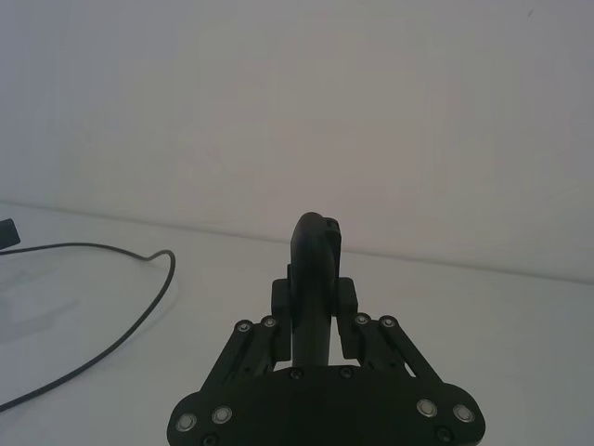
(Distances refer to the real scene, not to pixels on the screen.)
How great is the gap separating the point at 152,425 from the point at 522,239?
44.8 centimetres

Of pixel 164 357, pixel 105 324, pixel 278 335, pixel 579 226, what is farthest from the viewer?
pixel 579 226

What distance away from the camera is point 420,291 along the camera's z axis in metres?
0.419

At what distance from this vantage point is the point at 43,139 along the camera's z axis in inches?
23.32

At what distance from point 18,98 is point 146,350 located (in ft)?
1.619

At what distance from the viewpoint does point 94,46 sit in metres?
0.496

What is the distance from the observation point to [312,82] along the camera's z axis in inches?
17.25

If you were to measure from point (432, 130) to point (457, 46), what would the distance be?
0.090m

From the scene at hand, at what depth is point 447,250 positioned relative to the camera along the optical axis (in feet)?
1.585

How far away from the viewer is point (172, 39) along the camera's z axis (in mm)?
462

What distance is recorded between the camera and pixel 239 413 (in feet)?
0.331

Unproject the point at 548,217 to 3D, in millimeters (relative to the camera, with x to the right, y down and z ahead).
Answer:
(299, -6, 432)

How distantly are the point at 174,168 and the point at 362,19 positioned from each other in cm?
33.1

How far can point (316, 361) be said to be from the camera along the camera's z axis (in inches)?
6.49

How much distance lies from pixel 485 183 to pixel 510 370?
21.6 cm

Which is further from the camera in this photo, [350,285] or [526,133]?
[526,133]

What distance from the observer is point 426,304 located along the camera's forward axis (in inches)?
15.70

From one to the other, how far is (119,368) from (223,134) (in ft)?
1.030

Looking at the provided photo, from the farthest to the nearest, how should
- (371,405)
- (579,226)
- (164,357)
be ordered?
(579,226) → (164,357) → (371,405)

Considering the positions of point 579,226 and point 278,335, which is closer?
point 278,335

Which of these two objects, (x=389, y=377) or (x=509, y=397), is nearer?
(x=389, y=377)

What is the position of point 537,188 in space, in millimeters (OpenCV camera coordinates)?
(278, -41, 421)

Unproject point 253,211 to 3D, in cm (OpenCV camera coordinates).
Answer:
(-6.7, -1.7, 54.2)
